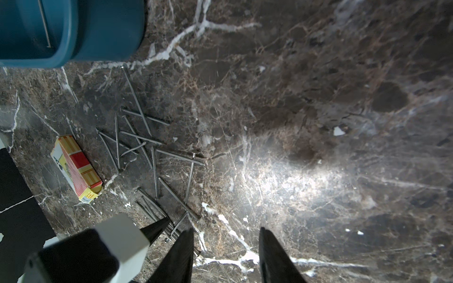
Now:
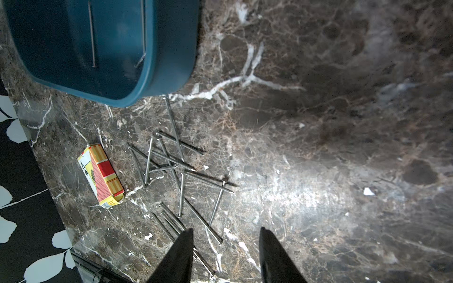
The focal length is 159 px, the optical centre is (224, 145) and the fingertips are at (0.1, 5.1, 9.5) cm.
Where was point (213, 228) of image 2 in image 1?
[191, 205]
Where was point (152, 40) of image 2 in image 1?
out of view
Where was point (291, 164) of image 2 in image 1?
[257, 116]
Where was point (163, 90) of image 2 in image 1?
[111, 53]
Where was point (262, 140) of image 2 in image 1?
[225, 95]
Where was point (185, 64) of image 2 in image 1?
[132, 21]
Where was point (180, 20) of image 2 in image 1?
out of view
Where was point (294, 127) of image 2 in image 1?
[255, 72]
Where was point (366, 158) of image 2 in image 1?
[332, 92]
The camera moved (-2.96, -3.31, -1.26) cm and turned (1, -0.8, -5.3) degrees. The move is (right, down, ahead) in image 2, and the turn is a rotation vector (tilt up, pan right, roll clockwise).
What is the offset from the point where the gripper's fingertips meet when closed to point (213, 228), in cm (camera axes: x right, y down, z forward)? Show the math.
Match in image 1: (191, 205)
Lens distortion: small
Corrected for the turn = (191, 205) rotated by (-1, 0.8, 5.3) degrees = (188, 205)
Shift in x = 188 − 213 = -25 px
Pixels from centre = 188 − 224 = -36 px
Depth = (focal length × move right − pixels from centre × move ahead) ÷ shift = (159 × (-2.96) − (-36) × (-1.26)) ÷ (-25) = (-470.64 − 45.36) ÷ (-25) = -516 ÷ (-25) = 20.6 cm
Right of the camera ≈ -1.3 cm
Down from the camera ≈ 10.1 cm
Offset = (right, down, depth) − fingertips = (-1.3, 10.1, 20.6) − (0.1, 5.1, 9.5) = (-1.4, 5.0, 11.1) cm
Between the fingers? no
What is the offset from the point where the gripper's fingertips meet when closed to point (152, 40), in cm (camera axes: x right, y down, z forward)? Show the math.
Match in image 1: out of view, so can't triangulate
Depth ≈ 9.8 cm
Right of the camera ≈ -4.5 cm
Down from the camera ≈ -6.0 cm
Offset = (right, down, depth) − fingertips = (-4.5, -6.0, 9.8) − (0.1, 5.1, 9.5) = (-4.6, -11.1, 0.3) cm
Between the fingers? no
